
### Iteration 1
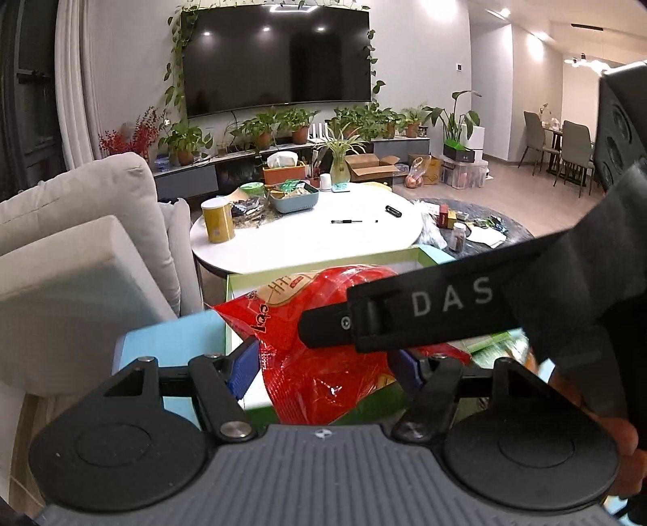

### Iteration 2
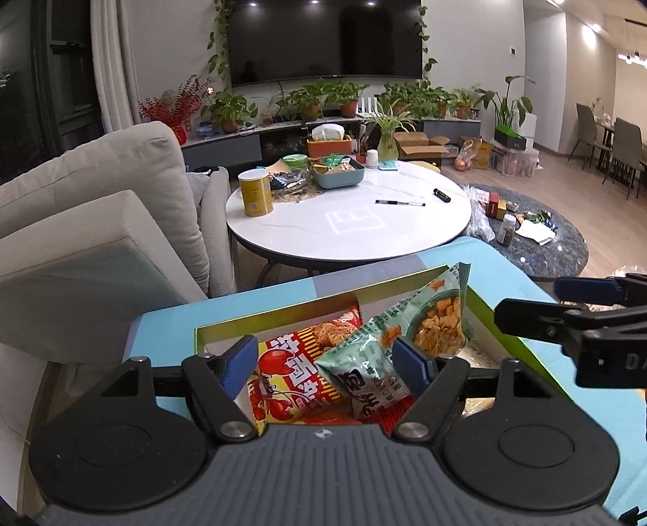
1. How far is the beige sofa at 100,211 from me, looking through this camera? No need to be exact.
Approx. 0.3 m.
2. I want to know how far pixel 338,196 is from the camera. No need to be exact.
Approx. 0.9 m.
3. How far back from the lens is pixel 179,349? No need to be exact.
Approx. 0.3 m.
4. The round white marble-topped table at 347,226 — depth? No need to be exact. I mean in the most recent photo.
Approx. 0.7 m.
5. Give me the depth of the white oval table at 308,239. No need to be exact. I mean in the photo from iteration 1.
Approx. 0.8 m.
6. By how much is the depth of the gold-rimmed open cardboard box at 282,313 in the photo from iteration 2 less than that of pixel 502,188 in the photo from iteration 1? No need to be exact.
2.4 m.
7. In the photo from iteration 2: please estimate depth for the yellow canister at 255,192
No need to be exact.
Approx. 0.8 m.
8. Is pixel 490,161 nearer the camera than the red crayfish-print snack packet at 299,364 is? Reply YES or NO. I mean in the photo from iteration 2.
NO.
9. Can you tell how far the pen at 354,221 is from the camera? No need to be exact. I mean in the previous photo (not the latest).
Approx. 0.9 m.
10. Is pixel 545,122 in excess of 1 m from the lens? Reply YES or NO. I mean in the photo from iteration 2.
YES.
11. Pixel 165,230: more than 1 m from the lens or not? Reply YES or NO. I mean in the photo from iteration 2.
NO.
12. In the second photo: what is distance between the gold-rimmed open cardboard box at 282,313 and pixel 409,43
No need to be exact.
Approx. 2.6 m.
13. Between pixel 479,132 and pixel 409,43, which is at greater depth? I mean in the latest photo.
Pixel 479,132.
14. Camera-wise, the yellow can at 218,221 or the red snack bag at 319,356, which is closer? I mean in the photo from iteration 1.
The red snack bag.
